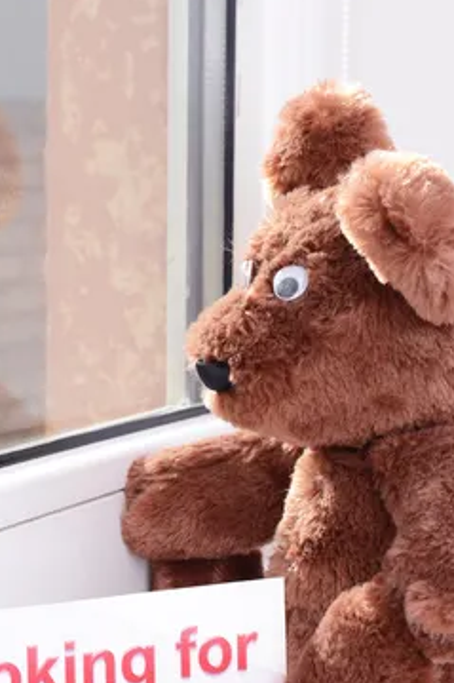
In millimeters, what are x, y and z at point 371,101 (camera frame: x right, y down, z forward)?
(96, -159, 996)

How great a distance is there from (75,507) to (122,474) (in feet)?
0.17

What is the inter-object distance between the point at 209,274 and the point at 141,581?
10.7 inches

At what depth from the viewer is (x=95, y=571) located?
40.5 inches

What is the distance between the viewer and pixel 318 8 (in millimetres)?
1241

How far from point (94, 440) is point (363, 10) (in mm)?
452

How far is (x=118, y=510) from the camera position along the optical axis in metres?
1.05

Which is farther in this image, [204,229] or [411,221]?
[204,229]

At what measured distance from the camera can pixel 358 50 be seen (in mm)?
1273

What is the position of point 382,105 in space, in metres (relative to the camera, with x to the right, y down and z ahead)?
(0.13, -0.20, 1.27)

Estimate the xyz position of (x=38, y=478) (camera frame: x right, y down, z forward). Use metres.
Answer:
(-0.13, 0.09, 0.98)

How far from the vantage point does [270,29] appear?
1.19m

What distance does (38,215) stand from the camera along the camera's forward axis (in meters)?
1.09

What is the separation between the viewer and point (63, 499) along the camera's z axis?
1001mm

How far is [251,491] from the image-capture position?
1012 mm

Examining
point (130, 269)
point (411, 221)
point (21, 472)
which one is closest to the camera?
point (411, 221)

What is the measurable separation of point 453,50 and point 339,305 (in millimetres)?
447

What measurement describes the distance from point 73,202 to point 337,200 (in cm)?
29

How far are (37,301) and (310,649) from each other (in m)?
0.35

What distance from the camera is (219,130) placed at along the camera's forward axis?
1.21 metres

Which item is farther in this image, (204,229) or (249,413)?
(204,229)

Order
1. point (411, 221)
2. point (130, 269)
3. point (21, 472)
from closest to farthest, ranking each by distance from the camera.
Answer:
point (411, 221) < point (21, 472) < point (130, 269)

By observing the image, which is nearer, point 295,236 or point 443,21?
point 295,236
